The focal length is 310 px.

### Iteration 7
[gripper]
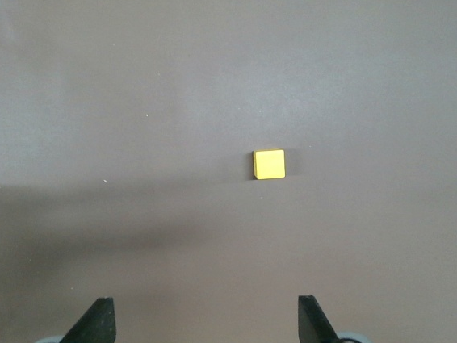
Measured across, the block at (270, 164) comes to 58 mm.

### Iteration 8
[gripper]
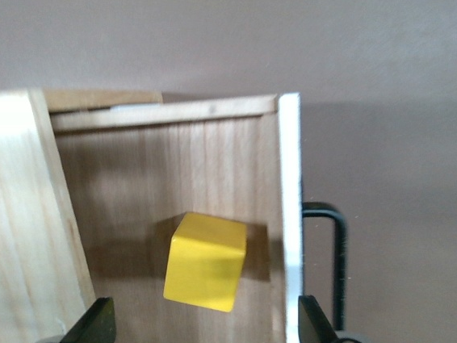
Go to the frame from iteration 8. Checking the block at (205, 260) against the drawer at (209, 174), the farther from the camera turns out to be the drawer.
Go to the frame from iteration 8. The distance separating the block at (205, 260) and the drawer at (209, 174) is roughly 65 mm.
